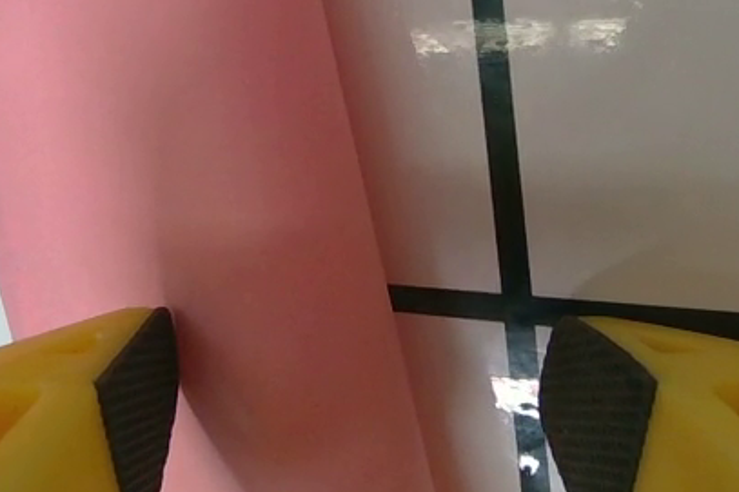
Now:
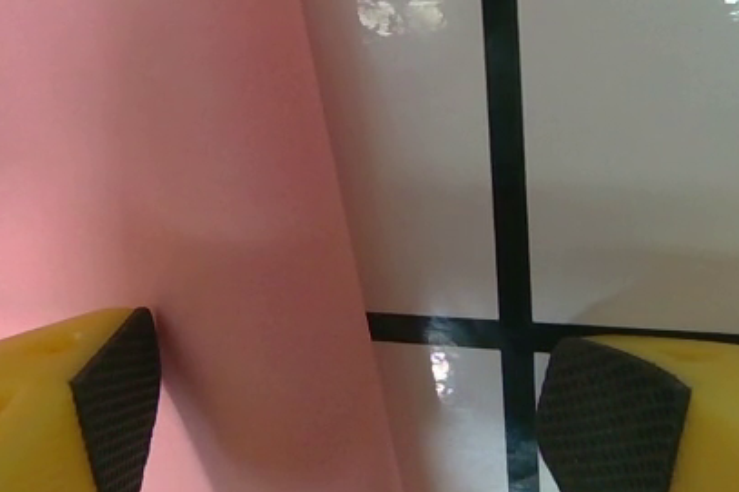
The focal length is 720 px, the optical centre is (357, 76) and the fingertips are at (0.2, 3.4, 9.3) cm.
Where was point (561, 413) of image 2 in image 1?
[556, 386]
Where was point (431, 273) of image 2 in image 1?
[442, 252]
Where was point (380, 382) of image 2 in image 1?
[402, 352]
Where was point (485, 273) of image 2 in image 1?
[488, 251]
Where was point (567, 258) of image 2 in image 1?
[560, 240]
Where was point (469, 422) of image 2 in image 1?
[479, 390]
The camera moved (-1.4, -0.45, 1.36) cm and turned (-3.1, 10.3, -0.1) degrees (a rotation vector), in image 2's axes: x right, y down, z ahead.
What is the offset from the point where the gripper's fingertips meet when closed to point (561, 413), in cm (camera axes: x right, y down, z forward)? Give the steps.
In image 1: (556, 386)
Lens distortion: small
Without the rotation = (556, 386) rotated by (3.1, -10.3, 0.1) degrees = (419, 332)
Disparity in x = 419 - 561 = -142 px
Pixels from centre = 419 - 357 = 62 px
Depth = (focal length * move right - pixels from centre * move ahead) / disparity = (720 * (-1.4) - 62 * 1.36) / (-142) = (-1008 - 84.32) / (-142) = -1092.32 / (-142) = 7.7 cm
Right of the camera = (x - centre x) * depth / focal length = (561 - 357) * 7.7 / 720 = 2.2 cm
Down from the camera = (y - centre y) * depth / focal length = (413 - 76) * 7.7 / 720 = 3.6 cm
Offset = (right, down, depth) - fingertips = (2.2, 3.6, 7.7) - (0.2, 3.4, 9.3) = (2.0, 0.2, -1.6) cm
If I closed now, would that point be between the fingertips? maybe
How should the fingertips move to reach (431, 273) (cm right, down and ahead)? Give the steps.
In image 1: (442, 252)
Lens distortion: small
Without the rotation = (442, 252) rotated by (3.1, -10.3, 0.1) degrees = (312, 210)
Disparity in x = 312 - 431 = -119 px
Pixels from centre = 312 - 357 = -45 px
Depth = (focal length * move right - pixels from centre * move ahead) / disparity = (720 * (-1.4) - (-45) * 1.36) / (-119) = (-1008 - (-61.2)) / (-119) = -946.8 / (-119) = 8.0 cm
Right of the camera = (x - centre x) * depth / focal length = (431 - 357) * 8.0 / 720 = 0.8 cm
Down from the camera = (y - centre y) * depth / focal length = (273 - 76) * 8.0 / 720 = 2.2 cm
Offset = (right, down, depth) - fingertips = (0.8, 2.2, 8.0) - (0.2, 3.4, 9.3) = (0.6, -1.2, -1.3) cm
If I closed now, would that point be between the fingertips? maybe
